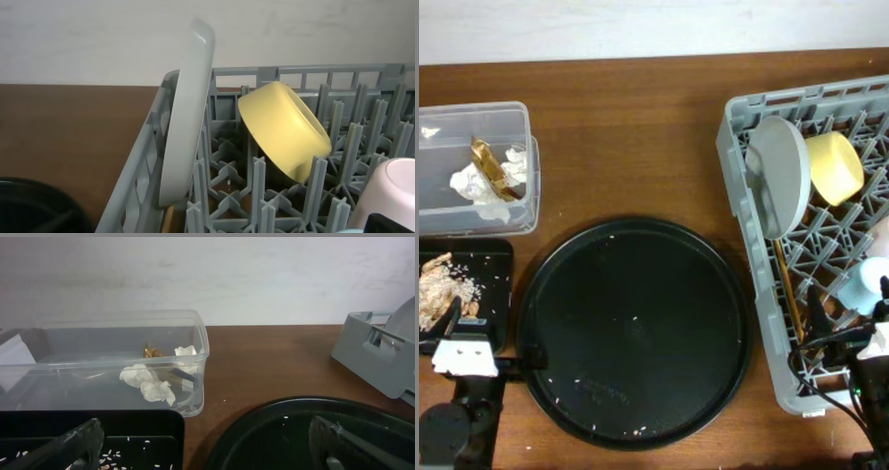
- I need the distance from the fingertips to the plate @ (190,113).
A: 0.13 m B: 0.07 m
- A
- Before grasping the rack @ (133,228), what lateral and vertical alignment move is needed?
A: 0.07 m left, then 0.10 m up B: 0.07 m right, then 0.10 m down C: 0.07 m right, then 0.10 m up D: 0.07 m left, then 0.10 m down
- D
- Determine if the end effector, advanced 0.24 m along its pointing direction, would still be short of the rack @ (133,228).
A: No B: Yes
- A
